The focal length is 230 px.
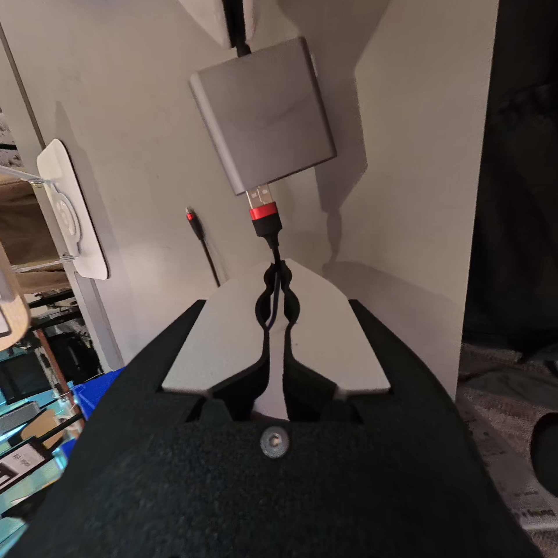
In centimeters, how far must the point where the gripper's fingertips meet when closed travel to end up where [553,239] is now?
23.2

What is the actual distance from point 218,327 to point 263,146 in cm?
8.6

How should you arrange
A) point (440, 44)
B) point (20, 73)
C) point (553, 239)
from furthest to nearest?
point (20, 73) > point (553, 239) > point (440, 44)

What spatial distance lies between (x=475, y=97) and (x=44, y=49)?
0.49m

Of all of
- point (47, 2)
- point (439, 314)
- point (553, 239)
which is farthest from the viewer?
point (47, 2)

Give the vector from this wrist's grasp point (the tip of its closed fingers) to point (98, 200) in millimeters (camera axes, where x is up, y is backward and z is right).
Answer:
(107, -204, -267)

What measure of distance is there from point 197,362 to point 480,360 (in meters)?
1.03

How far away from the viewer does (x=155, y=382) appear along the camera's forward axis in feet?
0.21

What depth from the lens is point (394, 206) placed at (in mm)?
133

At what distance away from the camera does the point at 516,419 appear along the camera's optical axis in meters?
0.78

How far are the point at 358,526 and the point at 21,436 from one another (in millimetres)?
2960

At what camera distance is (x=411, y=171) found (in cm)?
12.4

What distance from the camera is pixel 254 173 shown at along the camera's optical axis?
0.11 meters

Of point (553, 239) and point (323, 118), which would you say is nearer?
point (323, 118)

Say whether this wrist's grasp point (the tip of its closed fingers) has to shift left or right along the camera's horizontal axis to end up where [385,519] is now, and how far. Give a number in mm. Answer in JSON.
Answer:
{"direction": "right", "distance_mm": 19}

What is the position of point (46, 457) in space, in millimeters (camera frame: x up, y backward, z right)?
(-699, -915, -907)

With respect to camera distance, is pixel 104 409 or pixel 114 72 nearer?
pixel 104 409

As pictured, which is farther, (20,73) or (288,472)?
(20,73)

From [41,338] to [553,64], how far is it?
258.5 centimetres

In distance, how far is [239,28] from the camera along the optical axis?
102 mm

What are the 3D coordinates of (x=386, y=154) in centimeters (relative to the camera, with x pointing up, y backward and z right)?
(6.8, -12.8, 5.9)

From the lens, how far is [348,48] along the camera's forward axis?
0.404 ft

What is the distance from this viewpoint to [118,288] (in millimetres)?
405

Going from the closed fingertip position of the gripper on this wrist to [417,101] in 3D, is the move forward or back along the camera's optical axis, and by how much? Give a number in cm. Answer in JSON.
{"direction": "back", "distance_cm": 2.9}

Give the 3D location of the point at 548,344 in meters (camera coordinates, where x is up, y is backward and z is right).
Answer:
(-0.060, -0.214, 0.246)

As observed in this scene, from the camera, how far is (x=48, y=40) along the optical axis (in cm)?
28.8

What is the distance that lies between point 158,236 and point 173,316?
0.366 ft
